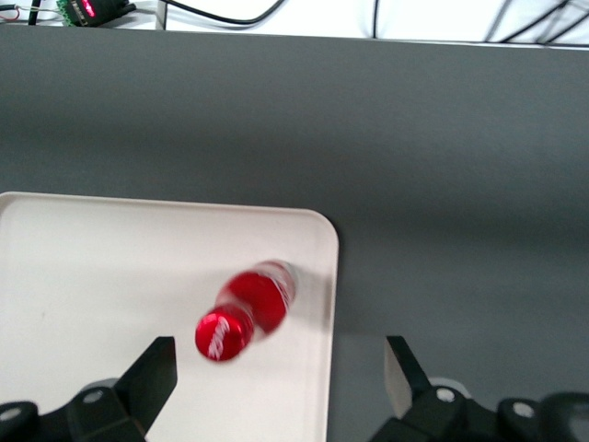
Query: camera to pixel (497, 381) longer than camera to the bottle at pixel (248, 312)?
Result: Yes.
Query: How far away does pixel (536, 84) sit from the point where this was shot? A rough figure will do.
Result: Around 361 mm.
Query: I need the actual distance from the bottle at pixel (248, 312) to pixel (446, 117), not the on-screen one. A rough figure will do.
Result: Around 283 mm.
